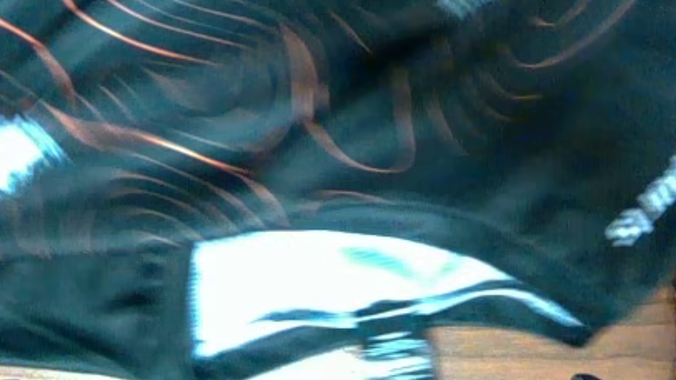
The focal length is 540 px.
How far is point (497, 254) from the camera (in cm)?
23.3
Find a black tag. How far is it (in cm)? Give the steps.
Pixel: (398, 350)
Endpoints: (368, 378), (433, 363)
Span in the image = sqrt((433 - 368)^2 + (378 - 363)^2) = 67 px
Real span ≈ 3.0 cm
Depth = focal length * real span / span in the image = 540 * 3.0 / 67 = 24.2 cm
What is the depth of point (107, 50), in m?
0.249
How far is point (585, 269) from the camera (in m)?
0.230
